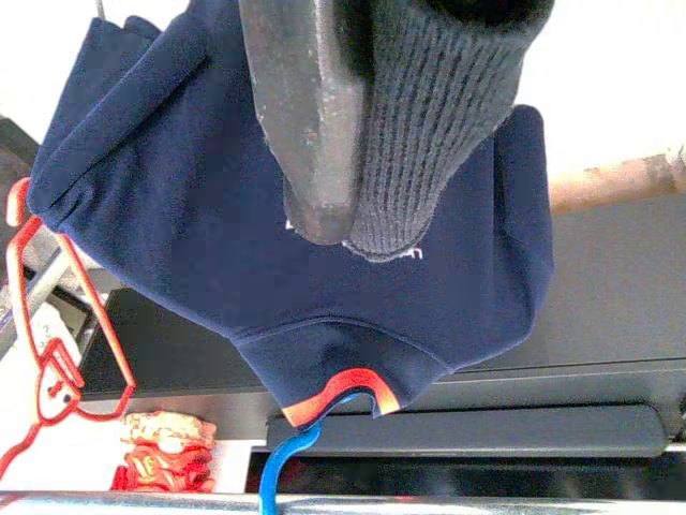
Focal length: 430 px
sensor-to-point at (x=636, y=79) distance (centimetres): 79
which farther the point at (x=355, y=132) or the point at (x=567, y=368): point at (x=567, y=368)
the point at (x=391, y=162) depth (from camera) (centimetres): 6
